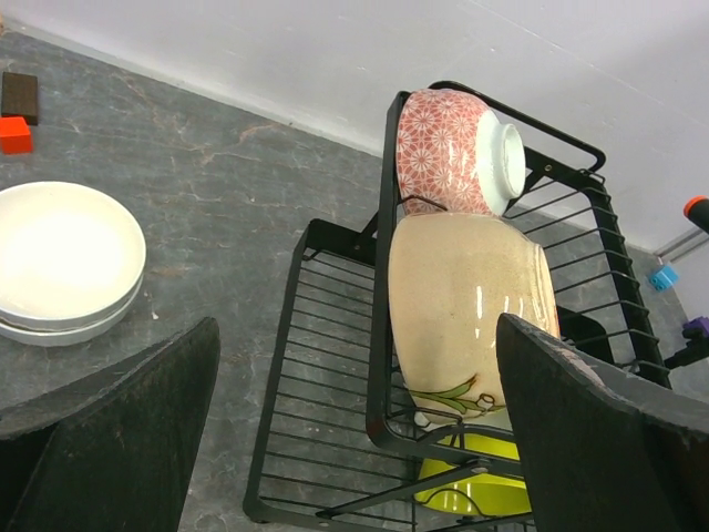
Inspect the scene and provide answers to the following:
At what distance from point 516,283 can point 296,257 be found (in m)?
0.306

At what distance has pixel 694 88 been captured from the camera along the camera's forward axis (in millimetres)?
655

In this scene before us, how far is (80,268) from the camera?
34.4 cm

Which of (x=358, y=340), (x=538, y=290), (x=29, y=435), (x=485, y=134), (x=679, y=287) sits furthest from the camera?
(x=679, y=287)

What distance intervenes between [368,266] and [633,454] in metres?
0.487

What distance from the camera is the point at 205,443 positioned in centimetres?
40.3

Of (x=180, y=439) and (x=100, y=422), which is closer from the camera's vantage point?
(x=100, y=422)

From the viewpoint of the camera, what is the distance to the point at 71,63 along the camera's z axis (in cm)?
56.0

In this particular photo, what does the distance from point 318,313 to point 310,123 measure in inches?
11.91

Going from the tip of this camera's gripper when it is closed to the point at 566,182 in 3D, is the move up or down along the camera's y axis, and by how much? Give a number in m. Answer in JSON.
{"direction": "up", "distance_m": 0.093}

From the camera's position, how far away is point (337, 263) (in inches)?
22.21

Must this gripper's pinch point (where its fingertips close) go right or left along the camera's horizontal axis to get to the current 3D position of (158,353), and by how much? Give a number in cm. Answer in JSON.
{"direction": "left", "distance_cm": 4.5}

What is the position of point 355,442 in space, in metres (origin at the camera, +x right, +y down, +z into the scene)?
(0.000, 0.170, 0.458)

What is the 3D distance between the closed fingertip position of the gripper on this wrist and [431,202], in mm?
160

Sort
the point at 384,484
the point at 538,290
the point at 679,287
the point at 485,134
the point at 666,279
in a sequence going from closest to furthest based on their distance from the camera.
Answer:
the point at 538,290 < the point at 485,134 < the point at 384,484 < the point at 666,279 < the point at 679,287

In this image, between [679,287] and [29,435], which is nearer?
[29,435]

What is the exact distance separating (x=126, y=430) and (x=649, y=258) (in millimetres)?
1021

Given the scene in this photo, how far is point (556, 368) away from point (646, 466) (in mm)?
32

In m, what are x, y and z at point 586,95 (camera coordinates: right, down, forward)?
(0.327, -0.240, 0.666)

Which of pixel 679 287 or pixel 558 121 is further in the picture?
pixel 679 287

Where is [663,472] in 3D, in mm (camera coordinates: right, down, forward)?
(43, 29, 66)

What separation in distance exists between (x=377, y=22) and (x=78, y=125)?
1.191ft

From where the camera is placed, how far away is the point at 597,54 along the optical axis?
0.616 meters

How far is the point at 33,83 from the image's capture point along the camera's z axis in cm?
50.6

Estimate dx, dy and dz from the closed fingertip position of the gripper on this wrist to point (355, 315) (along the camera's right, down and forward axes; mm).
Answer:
(0, 36, 390)

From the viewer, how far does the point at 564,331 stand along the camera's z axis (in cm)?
63.2

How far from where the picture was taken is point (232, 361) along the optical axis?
45.2 cm
